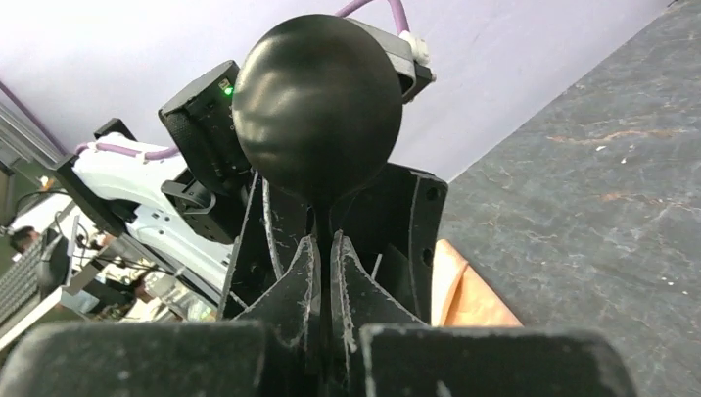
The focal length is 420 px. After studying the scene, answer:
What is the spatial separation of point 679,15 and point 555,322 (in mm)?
534

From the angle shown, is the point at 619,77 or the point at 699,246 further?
the point at 619,77

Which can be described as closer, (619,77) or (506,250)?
(506,250)

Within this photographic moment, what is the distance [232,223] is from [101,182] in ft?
0.730

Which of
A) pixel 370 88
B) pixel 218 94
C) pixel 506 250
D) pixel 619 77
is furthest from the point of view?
pixel 619 77

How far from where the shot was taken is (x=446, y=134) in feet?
2.601

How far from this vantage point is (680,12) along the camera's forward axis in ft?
2.096

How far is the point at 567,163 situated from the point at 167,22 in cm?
63.5

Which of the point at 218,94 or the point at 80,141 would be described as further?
the point at 80,141

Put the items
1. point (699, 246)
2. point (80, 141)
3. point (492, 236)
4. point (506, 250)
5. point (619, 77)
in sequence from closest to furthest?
1. point (699, 246)
2. point (506, 250)
3. point (492, 236)
4. point (619, 77)
5. point (80, 141)

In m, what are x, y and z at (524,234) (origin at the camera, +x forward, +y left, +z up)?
(0.522, -0.210, -0.044)

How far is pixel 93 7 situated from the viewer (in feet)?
2.132

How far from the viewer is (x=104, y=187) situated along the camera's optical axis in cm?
44.7

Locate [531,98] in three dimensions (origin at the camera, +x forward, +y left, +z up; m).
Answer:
(0.778, -0.327, 0.181)

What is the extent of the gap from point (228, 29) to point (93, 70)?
0.780 ft

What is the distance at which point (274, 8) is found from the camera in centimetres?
68.3

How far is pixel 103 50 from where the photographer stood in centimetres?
67.5

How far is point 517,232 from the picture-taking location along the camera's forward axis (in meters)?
0.533

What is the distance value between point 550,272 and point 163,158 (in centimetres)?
40.7

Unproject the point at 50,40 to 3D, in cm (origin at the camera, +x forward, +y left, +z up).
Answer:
(66.1, 48.8, 25.6)

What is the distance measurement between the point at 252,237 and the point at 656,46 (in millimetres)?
682

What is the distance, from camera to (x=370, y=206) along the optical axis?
0.223 metres

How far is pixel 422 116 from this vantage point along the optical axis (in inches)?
30.51
